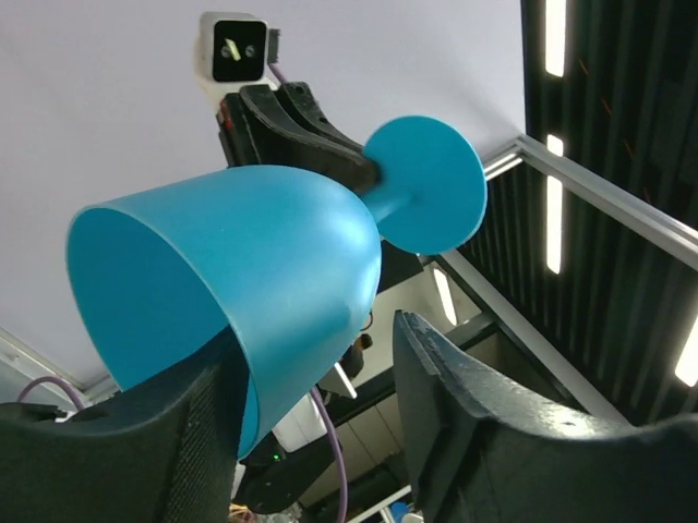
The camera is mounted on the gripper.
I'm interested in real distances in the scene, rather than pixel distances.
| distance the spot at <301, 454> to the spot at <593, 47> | 226 centimetres |
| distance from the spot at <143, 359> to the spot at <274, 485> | 39 centimetres |
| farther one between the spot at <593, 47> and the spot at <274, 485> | the spot at <593, 47> |
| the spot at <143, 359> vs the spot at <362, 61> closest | the spot at <143, 359> |
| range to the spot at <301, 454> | 50 centimetres |
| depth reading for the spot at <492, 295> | 402 centimetres |
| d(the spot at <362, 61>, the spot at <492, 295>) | 359 centimetres |
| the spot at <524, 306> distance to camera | 385 centimetres |
